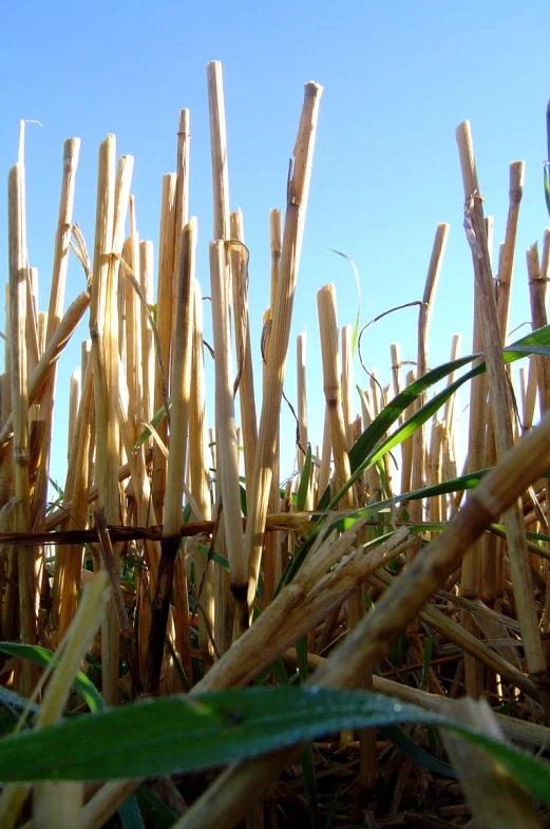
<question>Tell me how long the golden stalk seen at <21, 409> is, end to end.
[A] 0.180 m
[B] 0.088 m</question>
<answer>[A]</answer>
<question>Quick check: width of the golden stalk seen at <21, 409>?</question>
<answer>0.004 m.</answer>
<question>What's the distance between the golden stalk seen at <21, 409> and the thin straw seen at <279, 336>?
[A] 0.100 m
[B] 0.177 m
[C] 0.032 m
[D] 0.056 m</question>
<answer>[A]</answer>
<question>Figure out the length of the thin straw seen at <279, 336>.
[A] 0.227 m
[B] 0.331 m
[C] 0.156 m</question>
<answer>[C]</answer>
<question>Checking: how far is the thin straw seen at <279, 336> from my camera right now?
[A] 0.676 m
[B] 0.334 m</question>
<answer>[B]</answer>
